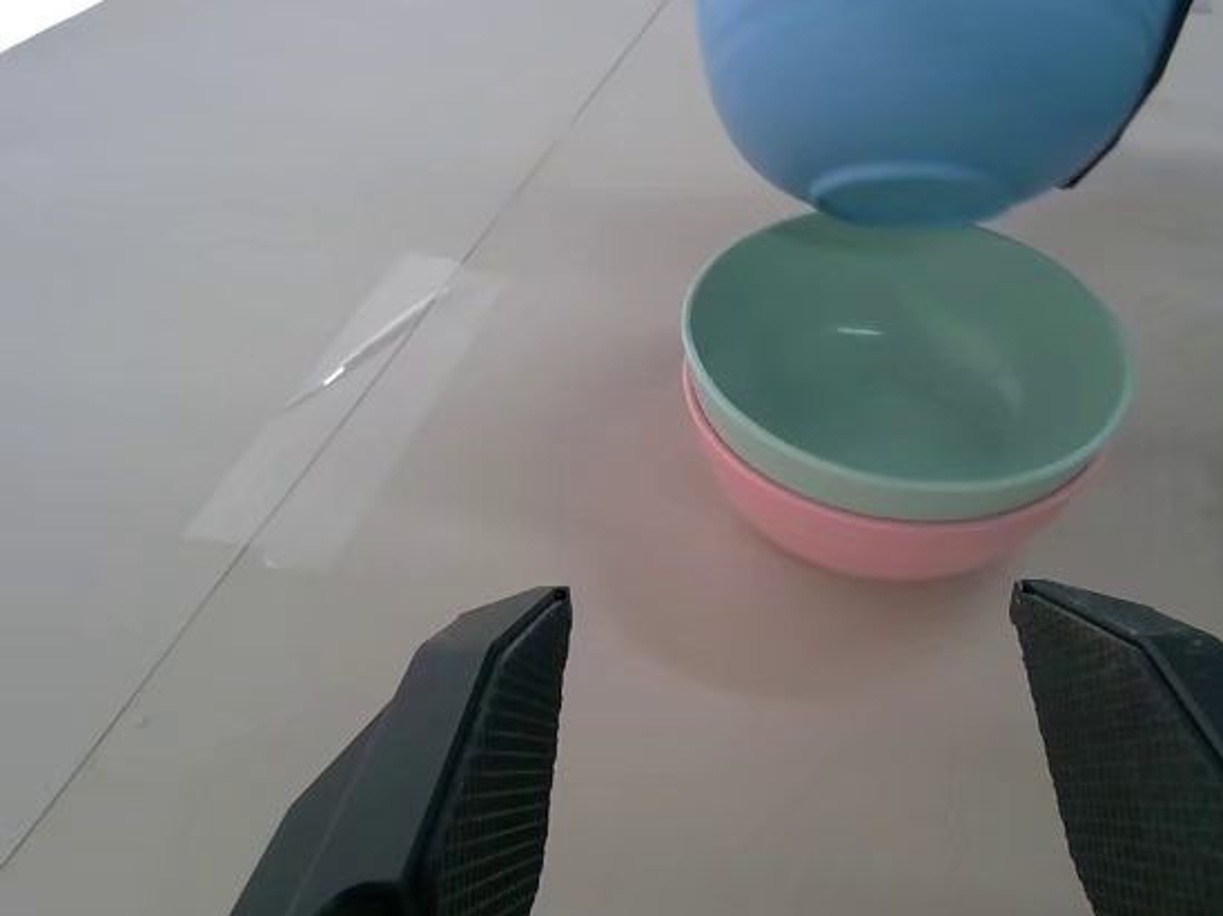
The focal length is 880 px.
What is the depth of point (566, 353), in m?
0.360
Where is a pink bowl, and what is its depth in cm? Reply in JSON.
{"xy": [858, 544], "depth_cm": 23.9}
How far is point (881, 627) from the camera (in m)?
0.270
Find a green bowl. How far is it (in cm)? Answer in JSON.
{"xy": [898, 375], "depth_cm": 32.4}
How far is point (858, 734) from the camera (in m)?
0.247
